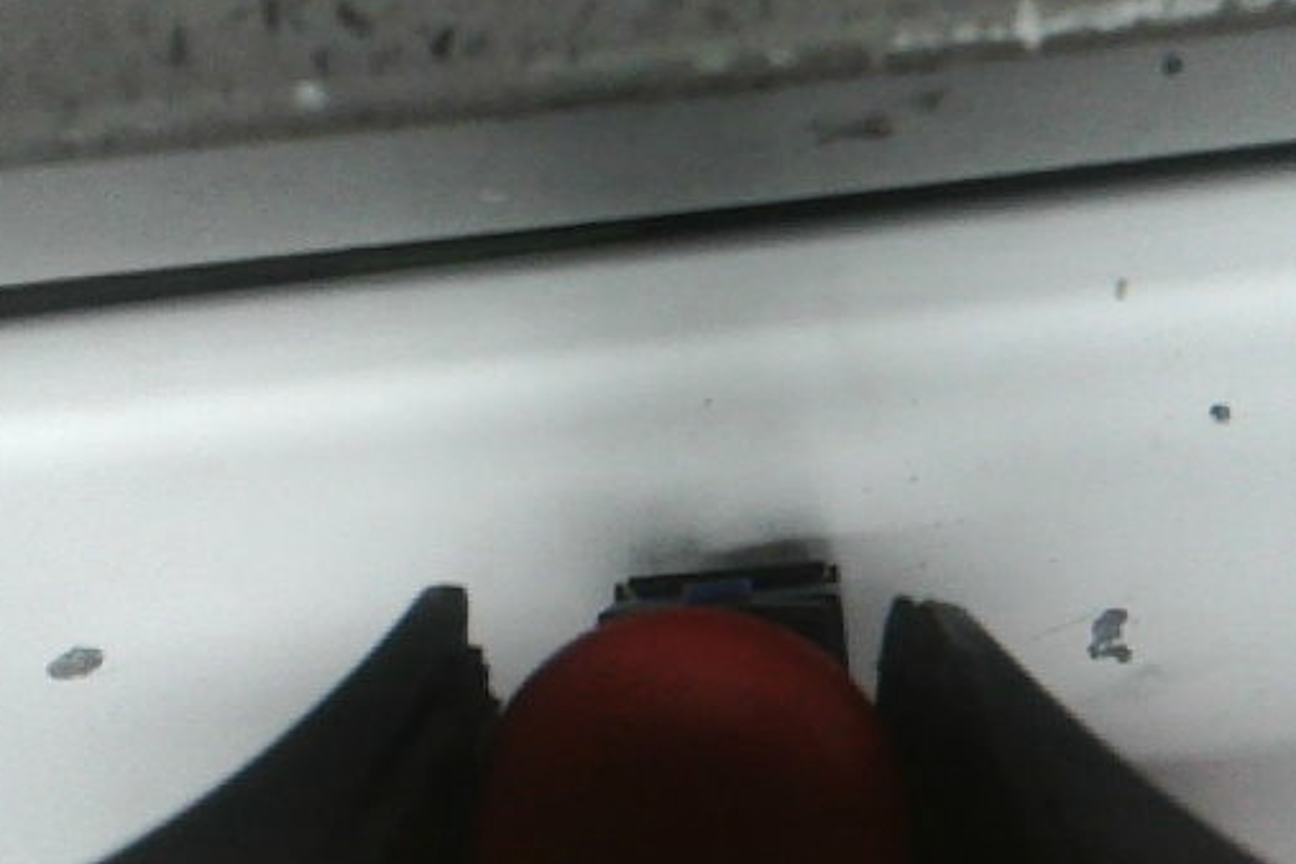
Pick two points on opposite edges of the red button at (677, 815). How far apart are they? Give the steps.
Actual span ≈ 3.5 cm
Edges: (479, 815), (901, 815)
Span in the image = 901 - 479 = 422 px
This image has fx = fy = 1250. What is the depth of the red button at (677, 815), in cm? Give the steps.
Distance from the camera = focal length · actual span / span in the image = 1250 · 3.5 / 422 = 10.4 cm
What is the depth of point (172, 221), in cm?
10.8
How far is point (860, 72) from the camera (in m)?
0.092
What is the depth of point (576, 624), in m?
0.181
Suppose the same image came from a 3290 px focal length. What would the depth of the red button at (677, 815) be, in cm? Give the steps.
Distance from the camera = focal length · actual span / span in the image = 3290 · 3.5 / 422 = 27.3 cm
